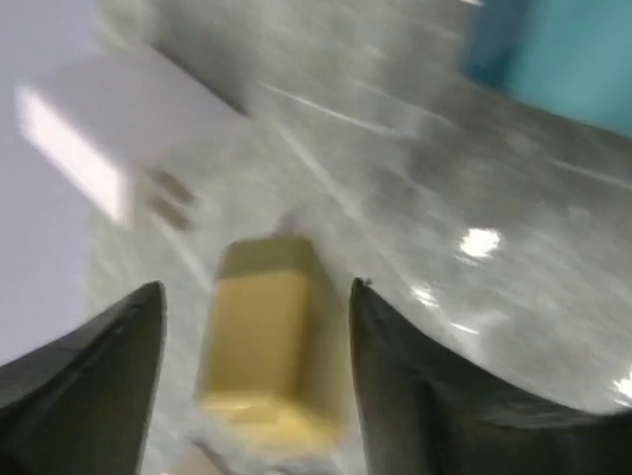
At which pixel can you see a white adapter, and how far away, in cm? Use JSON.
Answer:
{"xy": [112, 137], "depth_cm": 17.8}

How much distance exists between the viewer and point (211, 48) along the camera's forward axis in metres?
0.20

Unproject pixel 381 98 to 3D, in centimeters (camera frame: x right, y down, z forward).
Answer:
(1.8, -4.0, 16.4)

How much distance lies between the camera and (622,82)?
9.8cm

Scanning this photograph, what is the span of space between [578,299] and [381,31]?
8.9 cm

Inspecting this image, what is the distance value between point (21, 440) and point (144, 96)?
14.9cm

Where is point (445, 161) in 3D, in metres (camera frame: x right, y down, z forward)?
(0.036, -0.021, 0.161)

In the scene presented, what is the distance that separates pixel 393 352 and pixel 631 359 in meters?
0.09

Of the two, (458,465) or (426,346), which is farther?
(426,346)

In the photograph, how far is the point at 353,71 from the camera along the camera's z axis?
16.6 cm

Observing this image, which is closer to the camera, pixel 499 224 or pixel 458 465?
pixel 458 465

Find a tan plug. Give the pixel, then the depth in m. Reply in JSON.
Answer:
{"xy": [262, 347], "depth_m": 0.127}

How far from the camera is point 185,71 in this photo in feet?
0.70

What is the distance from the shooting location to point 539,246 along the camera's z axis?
6.12 inches

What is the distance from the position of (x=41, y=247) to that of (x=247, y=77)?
0.21m

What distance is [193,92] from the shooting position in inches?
8.11

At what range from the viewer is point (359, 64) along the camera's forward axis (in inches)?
6.44

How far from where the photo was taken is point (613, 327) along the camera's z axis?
153 millimetres

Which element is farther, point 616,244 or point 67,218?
point 67,218
